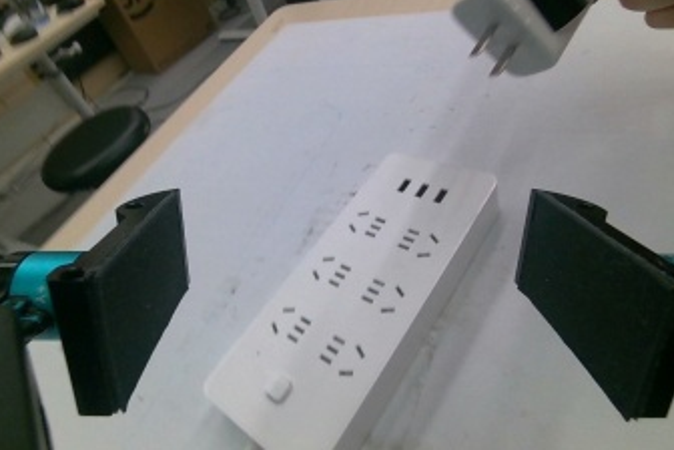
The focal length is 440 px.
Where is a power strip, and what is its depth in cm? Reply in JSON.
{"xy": [301, 384], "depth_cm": 23.3}
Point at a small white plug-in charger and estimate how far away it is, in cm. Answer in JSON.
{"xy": [506, 23], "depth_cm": 18.0}
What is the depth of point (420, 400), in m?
0.238
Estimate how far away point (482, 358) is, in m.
0.242
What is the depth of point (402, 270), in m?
0.263
